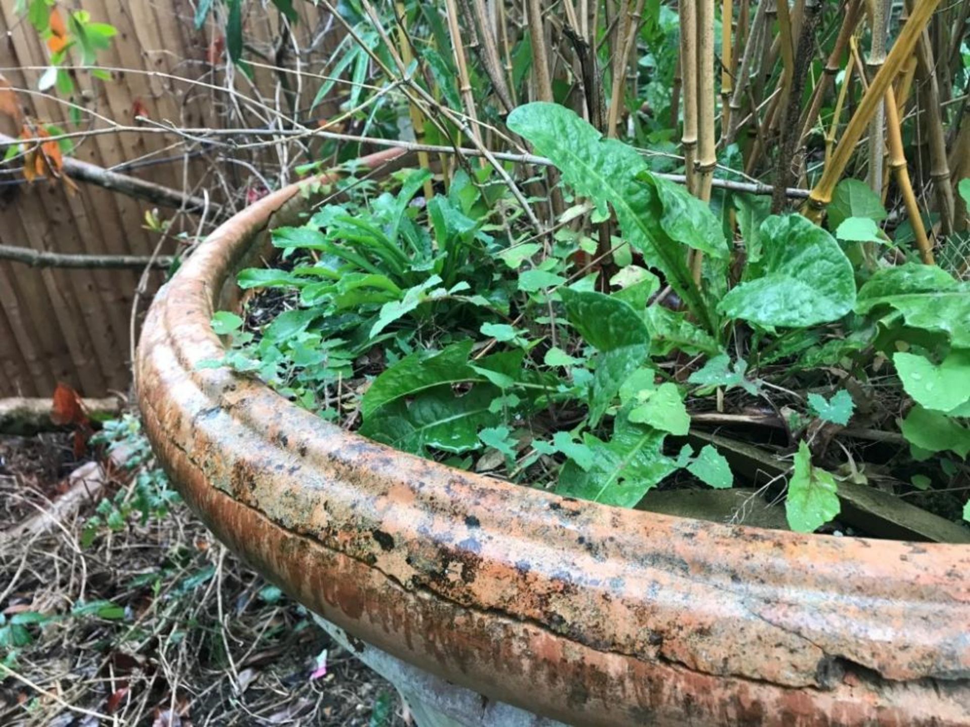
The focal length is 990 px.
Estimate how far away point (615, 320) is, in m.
0.840
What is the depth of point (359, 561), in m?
0.724
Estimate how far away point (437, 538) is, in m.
0.702
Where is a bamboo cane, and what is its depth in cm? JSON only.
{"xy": [904, 176], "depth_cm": 92.8}
